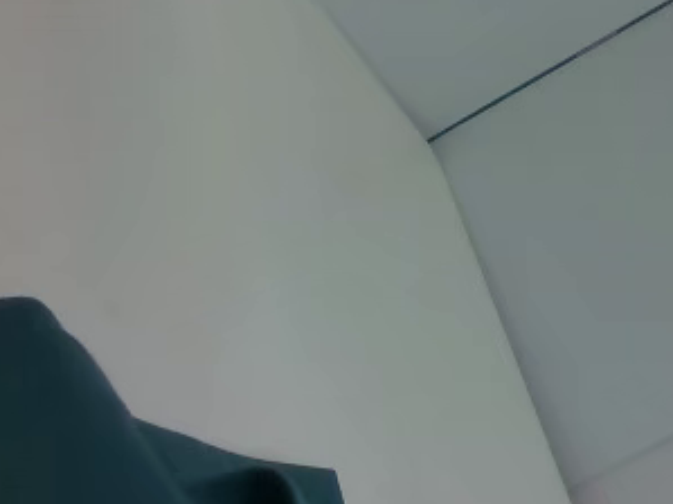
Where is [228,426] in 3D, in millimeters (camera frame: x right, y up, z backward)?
(-40, -64, -516)

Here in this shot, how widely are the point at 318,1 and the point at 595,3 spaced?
0.828 feet

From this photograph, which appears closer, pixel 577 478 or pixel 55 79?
pixel 55 79

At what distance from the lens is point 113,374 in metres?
0.45

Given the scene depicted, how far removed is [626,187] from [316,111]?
0.34 m

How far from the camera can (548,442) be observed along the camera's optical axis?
3.500 feet

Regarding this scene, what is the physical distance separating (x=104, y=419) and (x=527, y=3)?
887 mm

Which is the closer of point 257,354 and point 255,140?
point 257,354

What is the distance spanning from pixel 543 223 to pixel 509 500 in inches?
14.20

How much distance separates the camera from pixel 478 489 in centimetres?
80.1

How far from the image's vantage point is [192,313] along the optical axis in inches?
21.26

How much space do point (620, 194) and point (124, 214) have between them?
2.248ft

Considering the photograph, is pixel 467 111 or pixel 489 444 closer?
pixel 489 444

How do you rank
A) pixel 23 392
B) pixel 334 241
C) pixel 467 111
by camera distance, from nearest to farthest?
pixel 23 392, pixel 334 241, pixel 467 111

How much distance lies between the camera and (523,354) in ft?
3.65

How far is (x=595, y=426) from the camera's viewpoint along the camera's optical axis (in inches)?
41.38

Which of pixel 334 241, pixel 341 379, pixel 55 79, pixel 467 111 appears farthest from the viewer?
pixel 467 111

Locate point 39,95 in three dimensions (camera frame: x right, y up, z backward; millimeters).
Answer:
(-109, 58, -516)

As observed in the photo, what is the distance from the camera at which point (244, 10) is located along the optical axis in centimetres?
87.5

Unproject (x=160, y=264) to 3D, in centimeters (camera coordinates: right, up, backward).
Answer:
(-6.7, -0.5, -53.7)

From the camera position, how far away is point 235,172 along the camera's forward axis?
687 mm

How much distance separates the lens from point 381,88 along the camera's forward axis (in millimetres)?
1175

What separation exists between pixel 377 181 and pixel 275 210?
0.891ft
